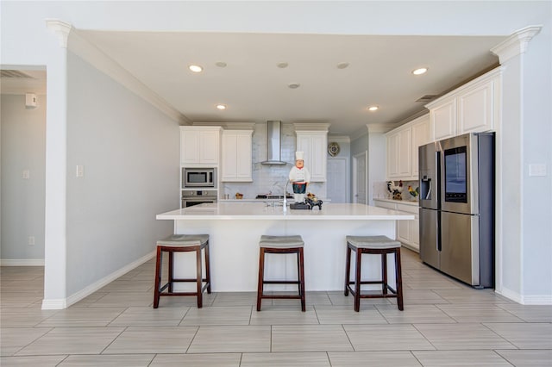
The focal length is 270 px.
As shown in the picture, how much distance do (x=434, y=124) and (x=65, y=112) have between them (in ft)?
14.0

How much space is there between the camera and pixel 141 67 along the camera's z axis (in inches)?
126

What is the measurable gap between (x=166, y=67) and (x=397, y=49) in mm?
2527

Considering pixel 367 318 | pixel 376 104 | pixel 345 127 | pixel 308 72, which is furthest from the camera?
pixel 345 127

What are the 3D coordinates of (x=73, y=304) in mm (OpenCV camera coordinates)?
(-1869, 1120, 2529)

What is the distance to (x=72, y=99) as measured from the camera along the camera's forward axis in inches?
100

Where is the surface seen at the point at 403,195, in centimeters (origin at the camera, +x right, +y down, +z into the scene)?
(262, 26, 564)

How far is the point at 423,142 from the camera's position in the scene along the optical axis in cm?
447

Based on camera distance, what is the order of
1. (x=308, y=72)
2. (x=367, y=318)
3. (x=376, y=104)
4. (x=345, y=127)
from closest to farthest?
1. (x=367, y=318)
2. (x=308, y=72)
3. (x=376, y=104)
4. (x=345, y=127)

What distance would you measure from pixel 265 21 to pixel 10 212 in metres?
4.19

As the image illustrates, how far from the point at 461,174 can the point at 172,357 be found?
3215mm

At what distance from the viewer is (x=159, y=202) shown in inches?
177

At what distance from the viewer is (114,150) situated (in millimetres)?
3238

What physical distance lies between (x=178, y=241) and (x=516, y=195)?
3171 millimetres

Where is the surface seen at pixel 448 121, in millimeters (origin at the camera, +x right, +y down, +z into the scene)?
(2164, -782, 3426)

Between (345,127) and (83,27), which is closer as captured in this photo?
(83,27)

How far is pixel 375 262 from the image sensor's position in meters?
2.87

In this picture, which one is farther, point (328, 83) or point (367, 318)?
point (328, 83)

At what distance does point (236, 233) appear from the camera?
113 inches

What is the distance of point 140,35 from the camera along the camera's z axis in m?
2.52

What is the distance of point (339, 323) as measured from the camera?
7.15 ft

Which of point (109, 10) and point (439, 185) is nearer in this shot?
point (109, 10)

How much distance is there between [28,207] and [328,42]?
173 inches
